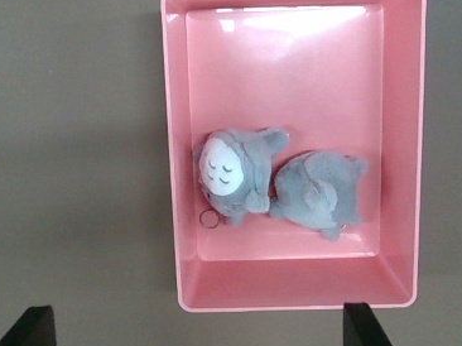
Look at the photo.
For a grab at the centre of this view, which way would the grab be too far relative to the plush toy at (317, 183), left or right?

left

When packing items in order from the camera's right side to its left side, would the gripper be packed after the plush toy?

yes

